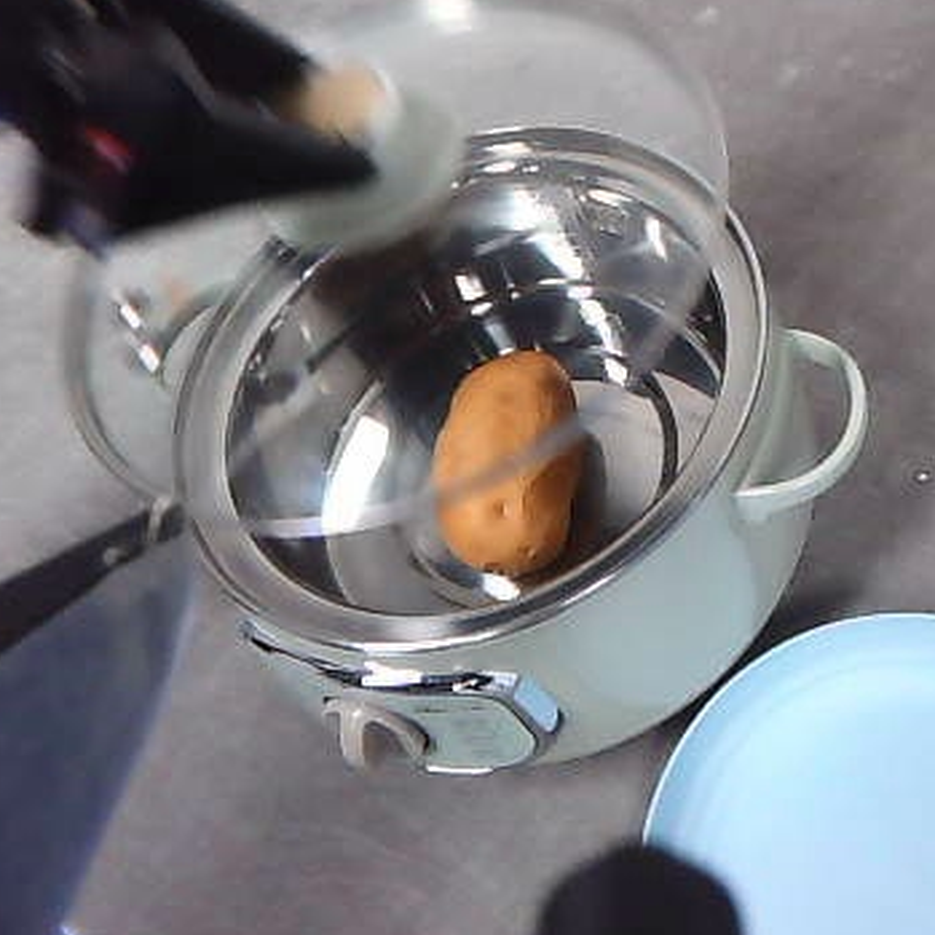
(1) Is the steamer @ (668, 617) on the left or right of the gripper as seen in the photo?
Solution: Right, that's it.
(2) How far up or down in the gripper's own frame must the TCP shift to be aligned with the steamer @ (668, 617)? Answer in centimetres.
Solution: The up/down move of the end effector in its own frame that lines it up with the steamer @ (668, 617) is 18.5 centimetres down.
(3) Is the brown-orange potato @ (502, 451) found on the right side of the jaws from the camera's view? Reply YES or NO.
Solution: NO
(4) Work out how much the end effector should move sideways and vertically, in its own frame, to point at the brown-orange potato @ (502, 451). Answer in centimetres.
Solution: Shift 4.5 centimetres to the left and 15.1 centimetres down.
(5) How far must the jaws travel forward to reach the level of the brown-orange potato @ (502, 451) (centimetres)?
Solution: Around 29.9 centimetres to go.
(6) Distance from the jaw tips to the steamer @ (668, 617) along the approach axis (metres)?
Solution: That'd be 0.240 metres.
